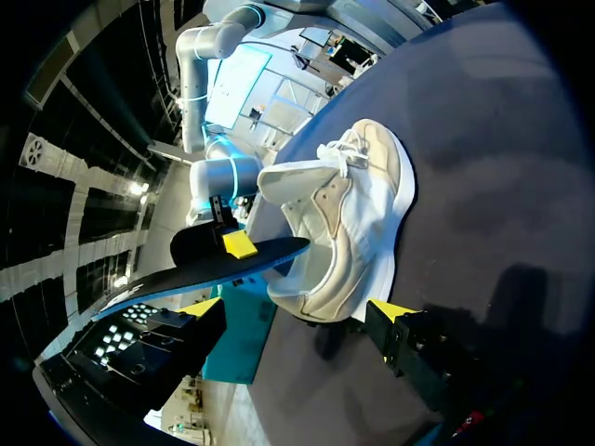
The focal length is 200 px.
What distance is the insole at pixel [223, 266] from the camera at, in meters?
Roughly 0.168 m.
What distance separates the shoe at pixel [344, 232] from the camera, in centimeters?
Somewhere near 17.2 cm.
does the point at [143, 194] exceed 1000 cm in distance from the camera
Nope.
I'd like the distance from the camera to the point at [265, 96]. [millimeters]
Roughly 3137 mm.
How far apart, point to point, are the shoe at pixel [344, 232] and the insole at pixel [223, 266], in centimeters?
I get 11.3 cm.
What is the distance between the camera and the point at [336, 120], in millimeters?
484 mm from the camera.
